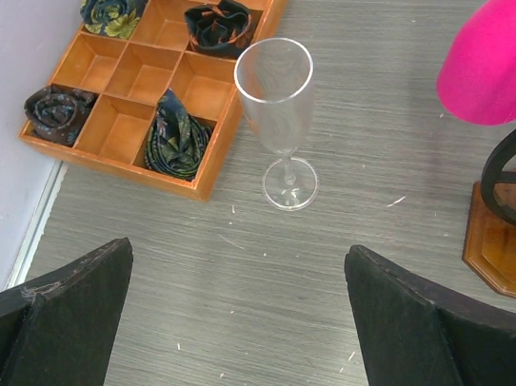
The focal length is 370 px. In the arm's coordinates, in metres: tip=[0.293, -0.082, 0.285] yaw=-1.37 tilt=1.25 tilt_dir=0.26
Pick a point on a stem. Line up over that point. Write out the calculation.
Stem: at (290, 177)
Spot straight below the gripper: (279, 312)
Gap right in the image ≈ 0.018 m
Gap up in the image ≈ 0.152 m
Image right, in the arm's axes = (cos(yaw), sin(yaw)) = (cos(-1.37), sin(-1.37)) = (0.199, -0.980)
Image up, in the arm's axes = (-sin(yaw), cos(yaw)) = (0.980, 0.199)
Move = gap right × image right + gap up × image up = 0.018 × (0.199, -0.980) + 0.152 × (0.980, 0.199) = (0.153, 0.013) m
Goal = tip + move = (0.293, -0.082) + (0.153, 0.013) = (0.446, -0.069) m
Distance to move = √(0.153² + 0.013²) = 0.154 m
Lined up already (within 0.02 m)? 0.154 ≥ 0.02, so no
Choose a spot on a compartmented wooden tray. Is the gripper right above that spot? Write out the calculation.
Compartmented wooden tray: at (129, 72)
Spot straight below the gripper: (279, 312)
Gap right in the image ≈ -0.197 m
Gap up in the image ≈ 0.319 m
Image right, in the arm's axes = (cos(yaw), sin(yaw)) = (cos(-1.37), sin(-1.37)) = (0.199, -0.980)
Image up, in the arm's axes = (-sin(yaw), cos(yaw)) = (0.980, 0.199)
Move = gap right × image right + gap up × image up = -0.197 × (0.199, -0.980) + 0.319 × (0.980, 0.199) = (0.273, 0.257) m
Goal = tip + move = (0.293, -0.082) + (0.273, 0.257) = (0.566, 0.175) m
Distance to move = √(0.273² + 0.257²) = 0.375 m
Lined up (within 0.02 m)? 0.375 ≥ 0.02, so no
